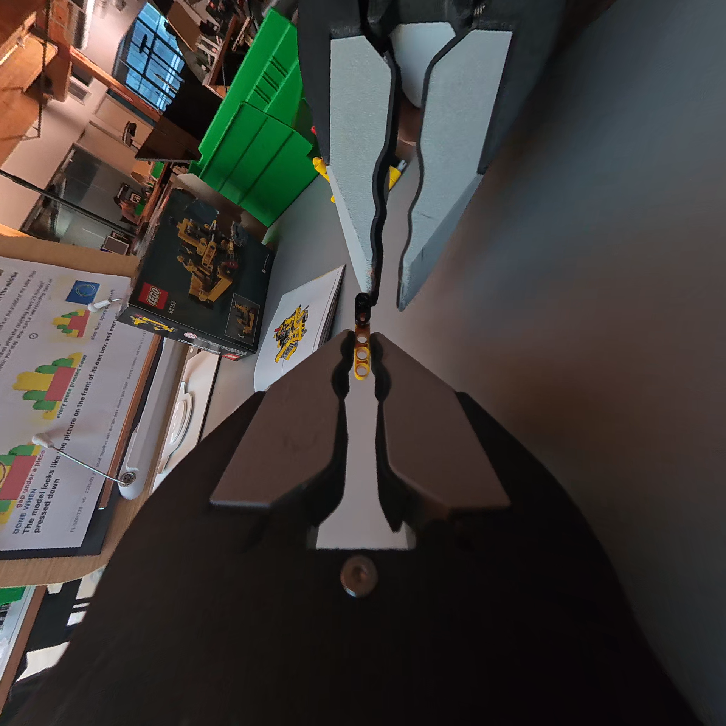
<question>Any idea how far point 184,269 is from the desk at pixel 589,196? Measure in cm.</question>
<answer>approx. 32.4 cm</answer>
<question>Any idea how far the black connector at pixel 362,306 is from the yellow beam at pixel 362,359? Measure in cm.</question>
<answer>approx. 2.5 cm</answer>
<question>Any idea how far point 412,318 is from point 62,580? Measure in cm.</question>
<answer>approx. 34.1 cm</answer>
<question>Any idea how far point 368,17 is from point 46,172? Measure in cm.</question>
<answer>approx. 771.3 cm</answer>
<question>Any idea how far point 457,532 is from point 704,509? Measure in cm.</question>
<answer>approx. 8.3 cm</answer>
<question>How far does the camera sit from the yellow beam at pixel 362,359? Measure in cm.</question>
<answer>approx. 14.2 cm</answer>
